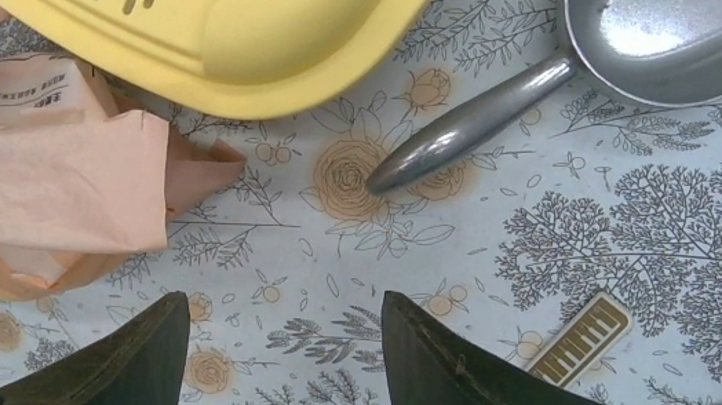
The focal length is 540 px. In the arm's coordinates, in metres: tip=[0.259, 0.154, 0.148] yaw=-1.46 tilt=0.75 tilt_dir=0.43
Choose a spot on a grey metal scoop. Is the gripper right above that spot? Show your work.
Grey metal scoop: at (645, 15)
Going straight down, the gripper lands at: (362, 229)
Gap right in the image ≈ 0.120 m
Gap up in the image ≈ 0.097 m
Image right, in the arm's axes = (cos(yaw), sin(yaw)) = (cos(-1.46), sin(-1.46)) = (0.111, -0.994)
Image up, in the arm's axes = (-sin(yaw), cos(yaw)) = (0.994, 0.111)
Move = gap right × image right + gap up × image up = 0.120 × (0.111, -0.994) + 0.097 × (0.994, 0.111) = (0.110, -0.109) m
Goal = tip + move = (0.259, 0.154) + (0.110, -0.109) = (0.369, 0.045) m
Distance to move = √(0.110² + (-0.109)²) = 0.155 m
Lined up (within 0.02 m)? 0.155 ≥ 0.02, so no
